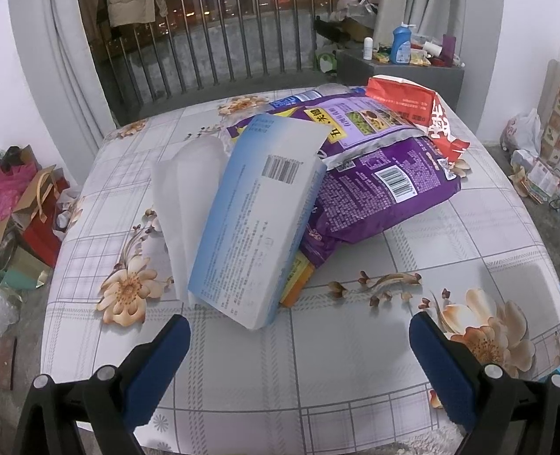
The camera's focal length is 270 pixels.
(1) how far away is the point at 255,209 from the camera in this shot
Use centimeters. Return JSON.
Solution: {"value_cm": 18.7}
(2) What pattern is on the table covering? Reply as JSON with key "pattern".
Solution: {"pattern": "flowers and square grid lines"}
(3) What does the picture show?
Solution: A pile of wrappers and packaging, including a light blue box-like item and purple wrappers, lies on a flower-patterned table, with dark gripper fingers at the bottom edge.
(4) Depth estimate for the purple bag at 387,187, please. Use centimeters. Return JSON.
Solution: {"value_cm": 21.3}
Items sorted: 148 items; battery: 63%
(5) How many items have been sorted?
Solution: 148 items have been sorted.
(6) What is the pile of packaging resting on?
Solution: It is resting on a table with a white floral covering.
